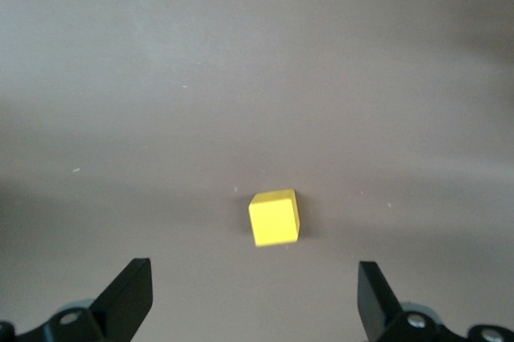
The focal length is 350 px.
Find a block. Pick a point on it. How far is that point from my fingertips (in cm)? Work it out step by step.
Where the fingertips would meet: pixel (258, 269), depth: about 16.4 cm
Block: pixel (275, 218), depth: about 39.9 cm
Ahead = object depth - fingertip depth = 39.9 - 16.4 = 23.5 cm
Right of the fingertips: about 0.4 cm
Down from the fingertips: about 2.8 cm
Distance = sqrt(ahead^2 + right^2 + down^2) = sqrt(23.5^2 + 0.4^2 + 2.8^2) = 23.7 cm
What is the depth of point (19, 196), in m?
0.483
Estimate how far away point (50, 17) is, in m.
0.448
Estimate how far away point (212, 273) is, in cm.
46.3
